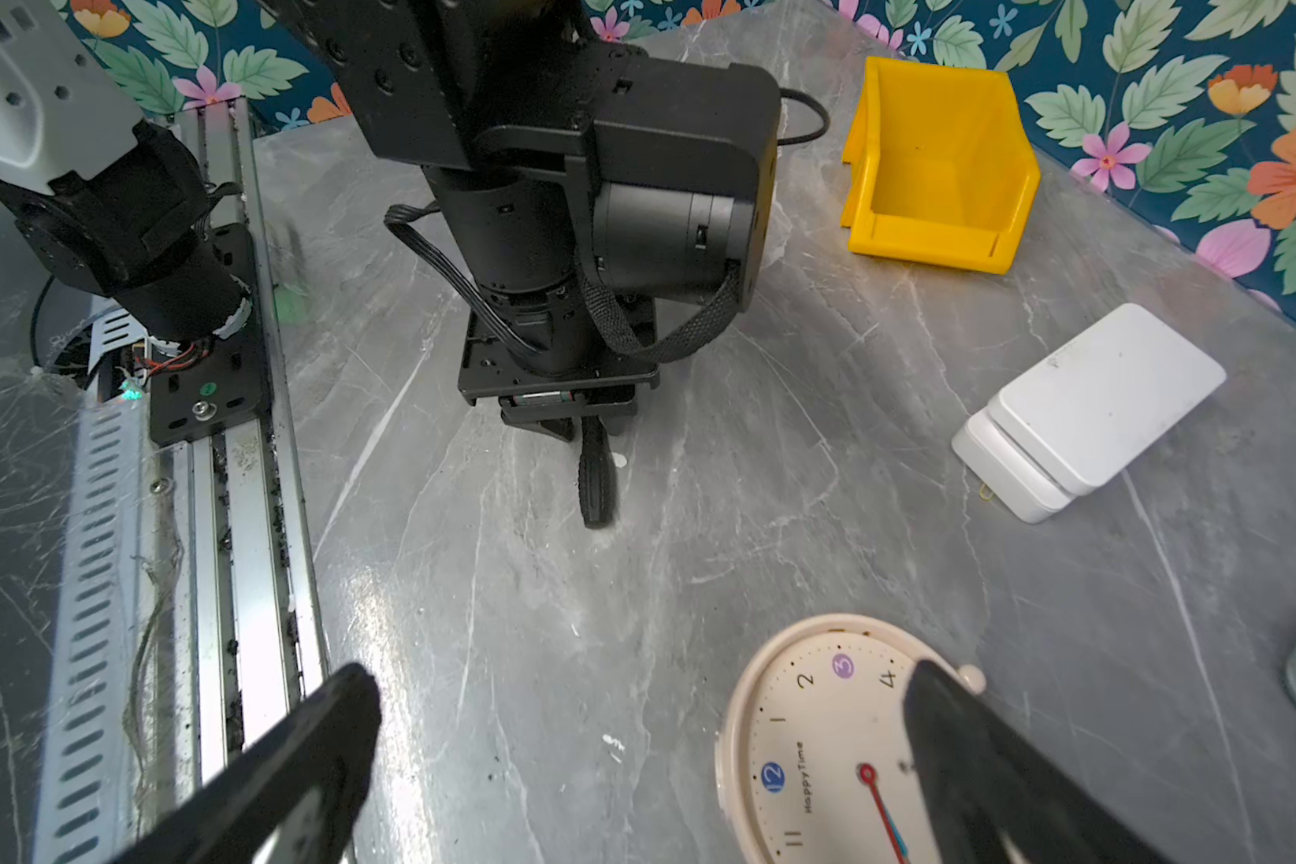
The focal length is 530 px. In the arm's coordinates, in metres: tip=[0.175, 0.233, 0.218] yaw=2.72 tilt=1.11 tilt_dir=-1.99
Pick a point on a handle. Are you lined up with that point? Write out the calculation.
Handle: at (597, 485)
Where the gripper would land if it went straight down: (624, 765)
Gap right in the picture ~ -0.016 m
Gap up in the picture ~ 0.135 m
Picture right, in the arm's axes = (cos(yaw), sin(yaw)) = (cos(2.72), sin(2.72)) = (-0.912, 0.409)
Picture up, in the arm's axes = (-sin(yaw), cos(yaw)) = (-0.409, -0.912)
Move = gap right * picture right + gap up * picture up = -0.016 * (-0.912, 0.409) + 0.135 * (-0.409, -0.912) = (-0.041, -0.130) m
New position = tip + move = (0.175, 0.233) + (-0.041, -0.130) = (0.134, 0.103) m
Length of the move = sqrt((-0.041)**2 + (-0.130)**2) = 0.136 m
Lined up (within 0.02 m)? 0.136 >= 0.02, so no
